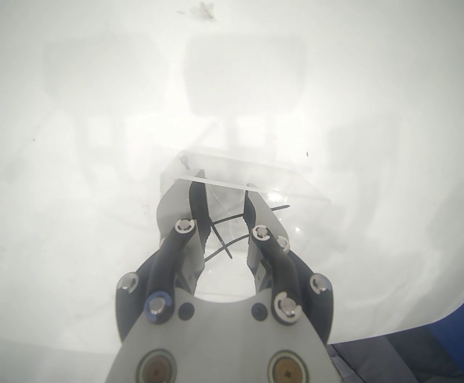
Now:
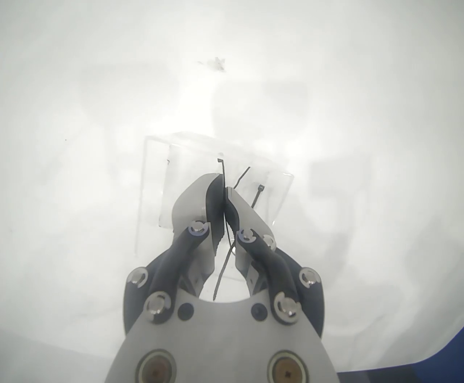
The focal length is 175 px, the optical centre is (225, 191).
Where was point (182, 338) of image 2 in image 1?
on the gripper
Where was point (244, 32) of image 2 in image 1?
out of view
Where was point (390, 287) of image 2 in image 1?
[413, 255]
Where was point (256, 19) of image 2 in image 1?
out of view
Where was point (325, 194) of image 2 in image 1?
[346, 165]
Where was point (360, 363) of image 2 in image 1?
[381, 329]
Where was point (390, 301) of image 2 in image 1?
[412, 269]
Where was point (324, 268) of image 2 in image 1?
[345, 245]
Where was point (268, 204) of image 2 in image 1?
[281, 184]
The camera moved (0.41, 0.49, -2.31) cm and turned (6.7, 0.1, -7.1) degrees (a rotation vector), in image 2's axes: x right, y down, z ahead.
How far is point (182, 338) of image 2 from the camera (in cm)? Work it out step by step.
Same point in image 1: it moves with the camera, so can't triangulate
Depth by eye ≈ 5.2 cm
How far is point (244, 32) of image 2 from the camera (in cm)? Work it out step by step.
Same point in image 1: out of view, so can't triangulate
Depth by eye ≈ 11.9 cm
